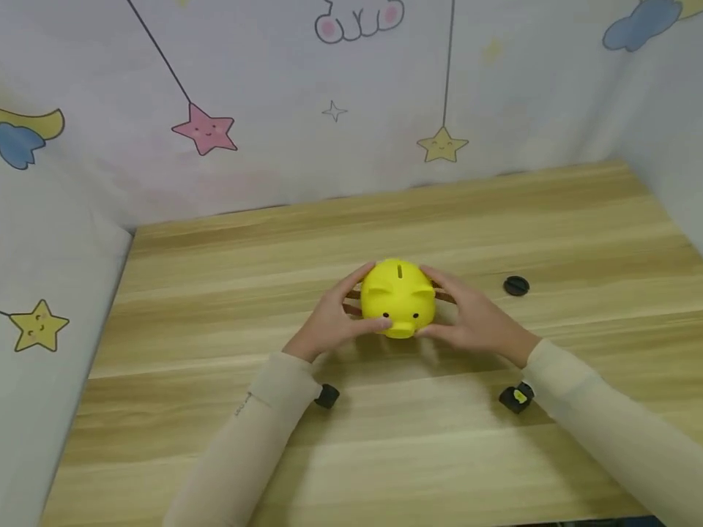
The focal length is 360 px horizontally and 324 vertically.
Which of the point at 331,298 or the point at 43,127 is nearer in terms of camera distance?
the point at 331,298

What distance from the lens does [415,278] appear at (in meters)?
0.456

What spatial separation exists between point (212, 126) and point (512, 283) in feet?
1.861

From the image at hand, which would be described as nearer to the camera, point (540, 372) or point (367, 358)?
point (540, 372)

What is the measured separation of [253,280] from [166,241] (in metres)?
0.230

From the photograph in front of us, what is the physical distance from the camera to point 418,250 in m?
0.628

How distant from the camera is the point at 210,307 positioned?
631 millimetres

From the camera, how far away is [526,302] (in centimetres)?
56.2

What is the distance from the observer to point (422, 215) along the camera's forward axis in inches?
25.88

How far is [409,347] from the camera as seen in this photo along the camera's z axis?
0.544 m

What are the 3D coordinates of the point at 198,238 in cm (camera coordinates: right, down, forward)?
(-30.5, -5.4, 71.1)

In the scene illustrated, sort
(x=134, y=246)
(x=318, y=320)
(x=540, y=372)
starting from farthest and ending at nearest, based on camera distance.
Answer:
(x=134, y=246) > (x=318, y=320) > (x=540, y=372)

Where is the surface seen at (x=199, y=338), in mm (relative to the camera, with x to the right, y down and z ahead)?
(-258, 141, 602)

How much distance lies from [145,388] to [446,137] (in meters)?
0.679

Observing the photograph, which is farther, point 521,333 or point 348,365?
point 348,365

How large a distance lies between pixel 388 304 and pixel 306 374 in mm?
139

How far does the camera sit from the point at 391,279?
45.7 centimetres

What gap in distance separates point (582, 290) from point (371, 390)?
36.1 cm

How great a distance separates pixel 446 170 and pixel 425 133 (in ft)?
0.337

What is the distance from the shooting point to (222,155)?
62.7cm

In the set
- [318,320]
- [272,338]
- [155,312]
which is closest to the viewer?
[318,320]

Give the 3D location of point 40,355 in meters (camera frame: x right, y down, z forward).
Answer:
(-0.457, 0.151, 0.519)

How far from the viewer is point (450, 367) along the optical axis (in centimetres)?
52.4
